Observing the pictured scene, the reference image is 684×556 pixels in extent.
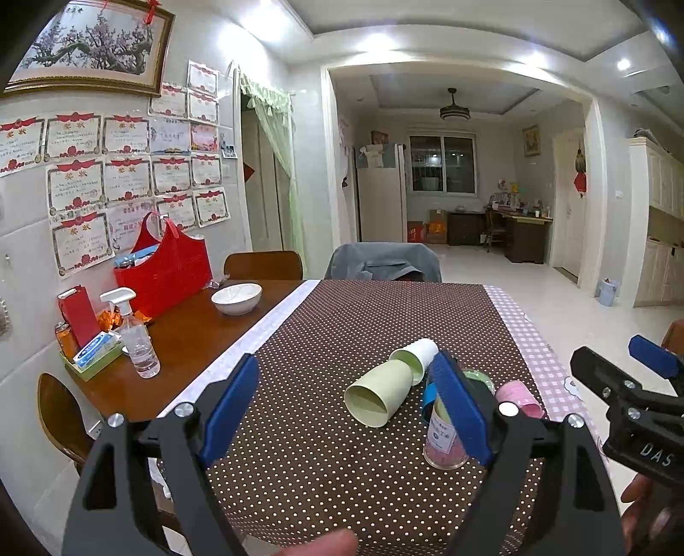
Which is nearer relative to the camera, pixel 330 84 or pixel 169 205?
pixel 169 205

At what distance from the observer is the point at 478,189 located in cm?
439.6

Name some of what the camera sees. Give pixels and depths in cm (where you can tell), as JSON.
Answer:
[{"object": "pink cup", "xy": [519, 397], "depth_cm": 29.7}, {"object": "white cup", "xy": [417, 357], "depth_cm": 41.9}, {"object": "spray bottle", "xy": [137, 338], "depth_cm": 44.6}, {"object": "pale green cup", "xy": [380, 395], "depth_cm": 33.3}, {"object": "red bag", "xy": [166, 269], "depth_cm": 81.3}, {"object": "white bowl", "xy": [237, 298]}]

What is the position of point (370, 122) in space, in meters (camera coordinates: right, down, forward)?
(0.489, -3.024, 4.176)

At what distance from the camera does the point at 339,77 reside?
2152mm

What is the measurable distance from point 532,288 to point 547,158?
218.7cm

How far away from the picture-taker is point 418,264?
1124 millimetres

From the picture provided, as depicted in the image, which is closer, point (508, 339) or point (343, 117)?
point (508, 339)

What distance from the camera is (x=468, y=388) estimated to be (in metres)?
0.09

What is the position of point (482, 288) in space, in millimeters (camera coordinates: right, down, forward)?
(477, 5, 818)

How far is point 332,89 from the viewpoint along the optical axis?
6.937 ft

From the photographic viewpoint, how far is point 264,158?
225.8 cm

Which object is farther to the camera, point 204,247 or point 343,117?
point 343,117

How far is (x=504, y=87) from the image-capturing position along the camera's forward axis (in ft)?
7.55

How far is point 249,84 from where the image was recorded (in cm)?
140.2

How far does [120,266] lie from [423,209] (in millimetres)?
4987

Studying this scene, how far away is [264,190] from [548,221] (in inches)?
152.96

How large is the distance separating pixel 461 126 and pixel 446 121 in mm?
307
